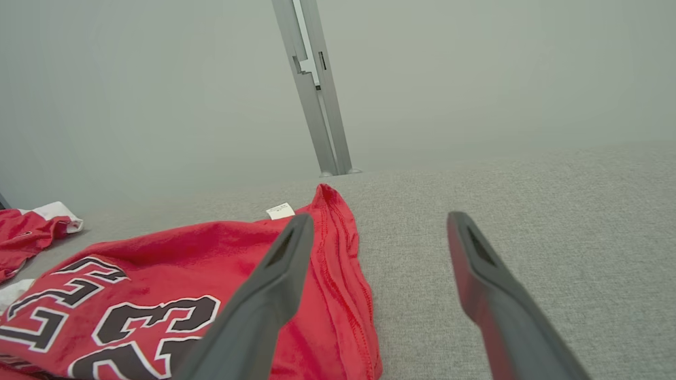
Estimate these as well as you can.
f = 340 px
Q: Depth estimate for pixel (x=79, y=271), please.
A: Close to 10.4 in.
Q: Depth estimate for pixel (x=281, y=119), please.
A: Close to 29.6 in.
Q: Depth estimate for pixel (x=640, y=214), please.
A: Close to 10.3 in.
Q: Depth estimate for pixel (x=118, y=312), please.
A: Close to 10.0 in.
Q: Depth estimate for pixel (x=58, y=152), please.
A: Close to 35.6 in.
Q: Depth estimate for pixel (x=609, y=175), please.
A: Close to 12.8 in.
